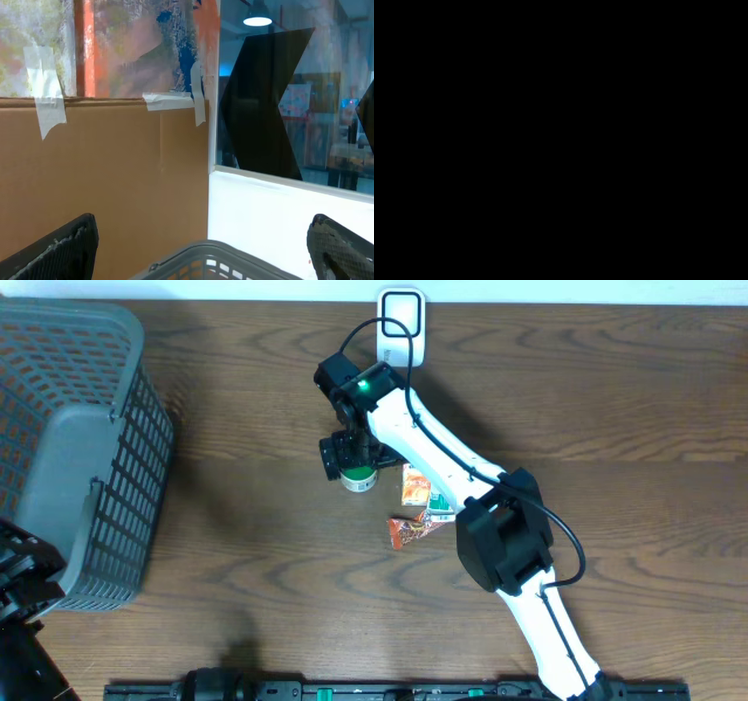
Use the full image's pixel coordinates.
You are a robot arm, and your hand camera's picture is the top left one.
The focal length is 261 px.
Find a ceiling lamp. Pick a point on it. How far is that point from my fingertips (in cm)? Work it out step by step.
Where the fingertips would meet: at (198, 228), depth ≈ 9.5 cm
Ceiling lamp: at (257, 20), depth ≈ 79.1 cm
Forward = object depth − fingertip depth = 79.1 − 9.5 = 69.6 cm
Right of the fingertips ≈ 17.2 cm
Down from the fingertips ≈ -38.7 cm
Distance = √(forward² + right² + down²) = √(69.6² + 17.2² + (-38.7)²) = 81.5 cm
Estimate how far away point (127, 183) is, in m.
0.623
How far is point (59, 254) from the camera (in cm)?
7.5
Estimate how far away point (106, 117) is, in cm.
56.7
